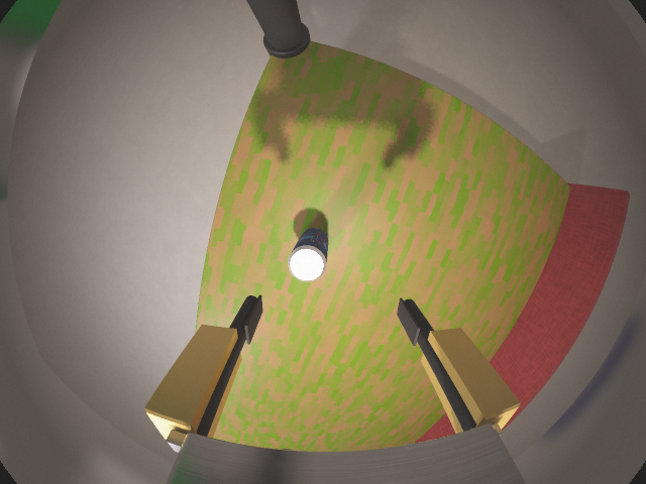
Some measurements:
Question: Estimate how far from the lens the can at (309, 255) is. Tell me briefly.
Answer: Roughly 32.1 centimetres from the viewpoint.

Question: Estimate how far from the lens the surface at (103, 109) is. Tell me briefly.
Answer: Around 102.8 centimetres.

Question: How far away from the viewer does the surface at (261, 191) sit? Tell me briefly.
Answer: Depth: 43.6 centimetres.

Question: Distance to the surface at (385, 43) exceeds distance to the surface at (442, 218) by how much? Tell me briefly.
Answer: Roughly 49.4 centimetres farther from the camera.

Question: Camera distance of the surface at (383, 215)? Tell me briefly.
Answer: Roughly 43.7 centimetres from the viewpoint.

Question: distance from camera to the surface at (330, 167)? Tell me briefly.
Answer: That's 42.1 centimetres.

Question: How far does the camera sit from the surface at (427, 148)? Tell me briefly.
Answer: 40.2 centimetres or so.

